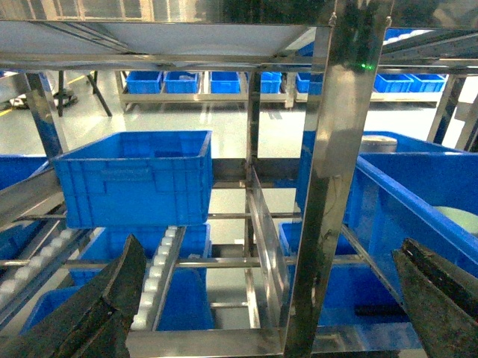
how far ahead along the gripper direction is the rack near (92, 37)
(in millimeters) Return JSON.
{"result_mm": 251}
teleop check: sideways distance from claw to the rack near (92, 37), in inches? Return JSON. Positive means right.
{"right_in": -6.3}
